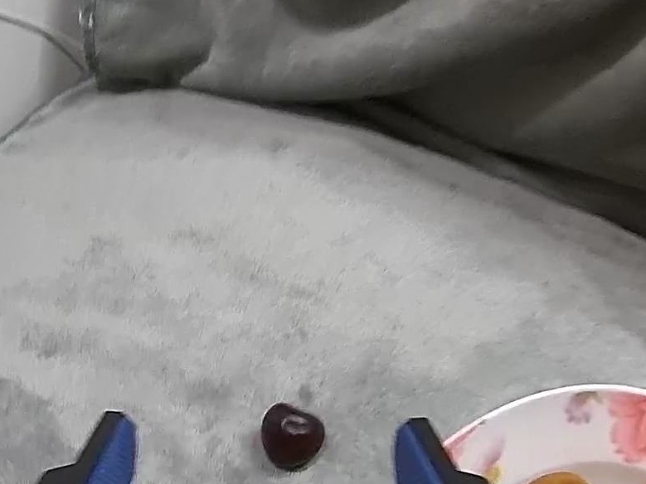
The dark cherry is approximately 2.4 centimetres in width.
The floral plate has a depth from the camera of 14.4 centimetres.
